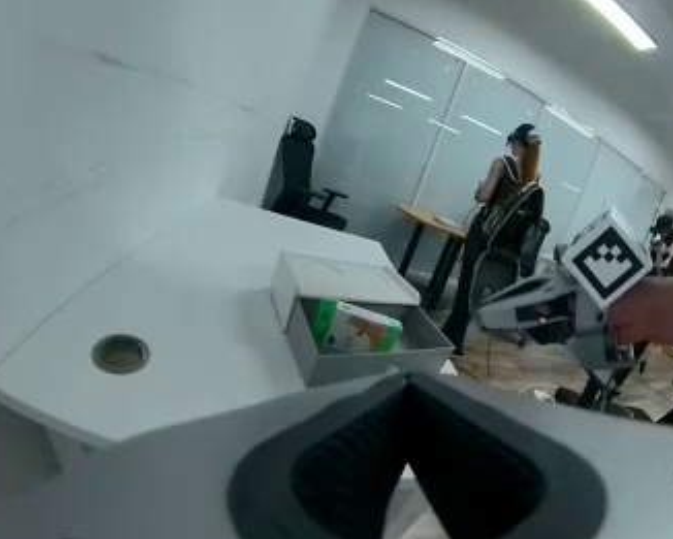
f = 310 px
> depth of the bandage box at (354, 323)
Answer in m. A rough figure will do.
0.46 m
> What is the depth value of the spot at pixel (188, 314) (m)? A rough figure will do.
0.46 m
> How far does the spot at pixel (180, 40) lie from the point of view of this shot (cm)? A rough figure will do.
42 cm
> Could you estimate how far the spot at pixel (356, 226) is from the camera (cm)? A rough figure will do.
299 cm
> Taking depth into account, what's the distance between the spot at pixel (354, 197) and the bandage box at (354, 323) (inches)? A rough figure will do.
101 in
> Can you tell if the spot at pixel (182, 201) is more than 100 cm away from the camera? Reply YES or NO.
NO
